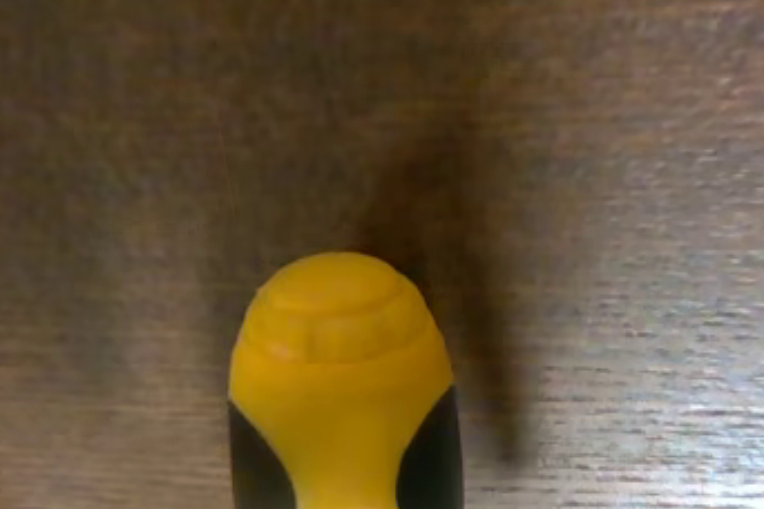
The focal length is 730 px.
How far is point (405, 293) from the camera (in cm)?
8.3
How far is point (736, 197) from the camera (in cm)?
9.0
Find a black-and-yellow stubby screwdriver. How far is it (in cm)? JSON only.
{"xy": [347, 467], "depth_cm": 7.9}
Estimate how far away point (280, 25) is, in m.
0.091
